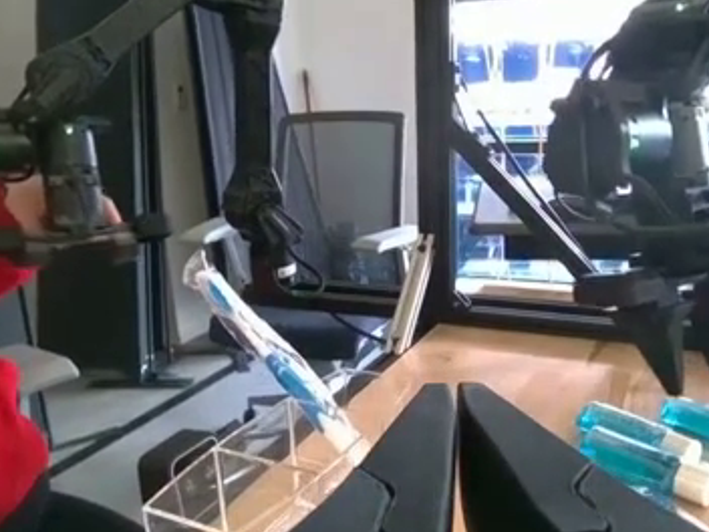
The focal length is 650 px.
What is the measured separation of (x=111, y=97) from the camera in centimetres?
280.7

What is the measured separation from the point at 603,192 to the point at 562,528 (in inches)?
15.35

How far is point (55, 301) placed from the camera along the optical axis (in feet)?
10.047

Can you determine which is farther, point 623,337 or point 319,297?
point 319,297

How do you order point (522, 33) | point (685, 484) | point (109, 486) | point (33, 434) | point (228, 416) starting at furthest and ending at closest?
point (522, 33) → point (228, 416) → point (109, 486) → point (33, 434) → point (685, 484)

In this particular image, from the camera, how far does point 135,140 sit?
2812 millimetres

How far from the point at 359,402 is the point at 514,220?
56.8 cm

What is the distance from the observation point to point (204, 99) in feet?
9.314

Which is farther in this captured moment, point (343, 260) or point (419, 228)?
point (343, 260)

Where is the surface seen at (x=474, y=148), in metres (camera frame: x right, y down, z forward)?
(0.135, -0.131, 0.726)

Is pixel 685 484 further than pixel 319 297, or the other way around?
pixel 319 297

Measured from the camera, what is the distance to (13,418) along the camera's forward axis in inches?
30.85

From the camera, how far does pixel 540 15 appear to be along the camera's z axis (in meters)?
3.283

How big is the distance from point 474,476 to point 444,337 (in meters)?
0.658

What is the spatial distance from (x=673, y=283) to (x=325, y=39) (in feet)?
11.055

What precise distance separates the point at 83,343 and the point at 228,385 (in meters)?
0.731

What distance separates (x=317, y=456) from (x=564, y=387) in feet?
0.792

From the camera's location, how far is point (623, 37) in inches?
17.93

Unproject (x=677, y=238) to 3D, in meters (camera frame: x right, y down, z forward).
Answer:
(0.226, -0.019, 0.441)

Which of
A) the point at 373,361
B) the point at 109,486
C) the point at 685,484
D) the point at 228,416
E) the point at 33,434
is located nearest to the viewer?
the point at 685,484

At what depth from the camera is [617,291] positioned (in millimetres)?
415

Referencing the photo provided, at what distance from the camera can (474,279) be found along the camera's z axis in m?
0.833

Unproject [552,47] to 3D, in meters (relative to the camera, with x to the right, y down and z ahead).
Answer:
(1.017, -1.111, 3.299)
